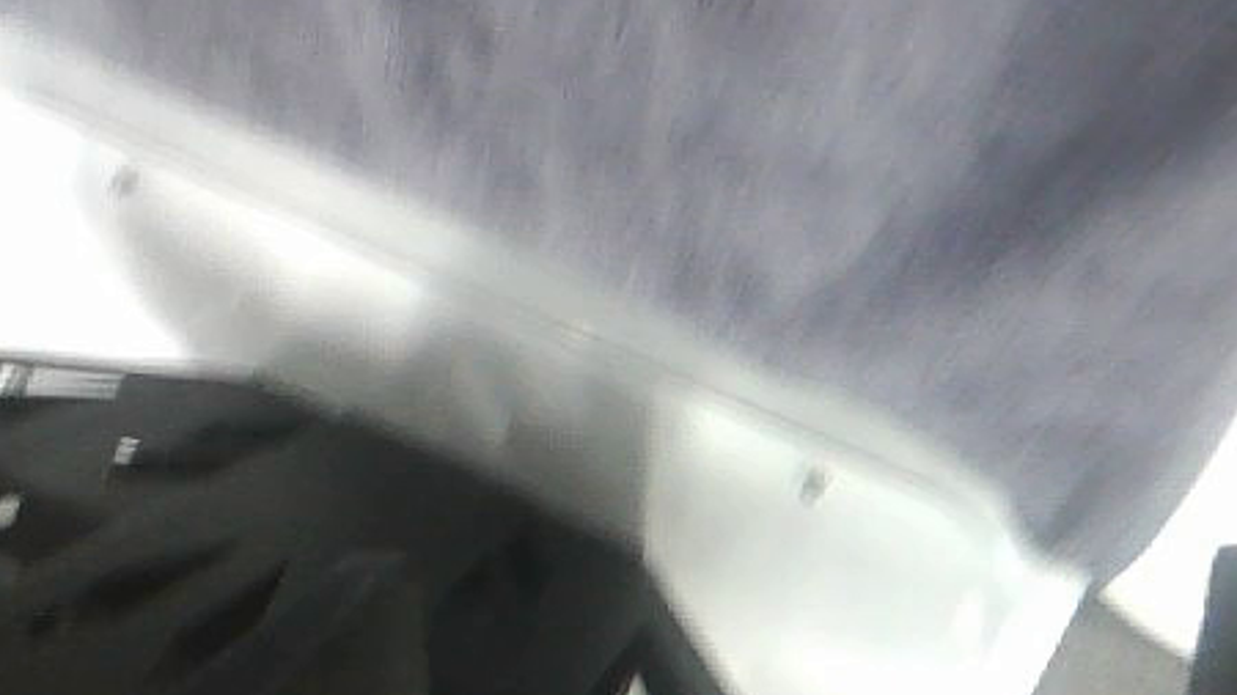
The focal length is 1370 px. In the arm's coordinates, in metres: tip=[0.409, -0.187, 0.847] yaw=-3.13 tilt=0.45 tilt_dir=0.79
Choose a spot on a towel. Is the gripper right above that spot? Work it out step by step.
Towel: pixel (751, 15)
Where the gripper would land: (1017, 116)
Gap right in the picture ≈ -0.039 m
Gap up in the picture ≈ 0.008 m
Picture right, in the arm's axes = (cos(yaw), sin(yaw)) = (cos(-3.13), sin(-3.13)) = (-1.000, -0.012)
Picture up, in the arm's axes = (-sin(yaw), cos(yaw)) = (0.012, -1.000)
Move = gap right × picture right + gap up × picture up = -0.039 × (-1.000, -0.012) + 0.008 × (0.012, -1.000) = (0.039, -0.008) m
Target = tip + move = (0.409, -0.187) + (0.039, -0.008) = (0.448, -0.195) m
Length of the move = √(0.039² + (-0.008)²) = 0.040 m
Lined up (within 0.02 m)? 0.040 ≥ 0.02, so no
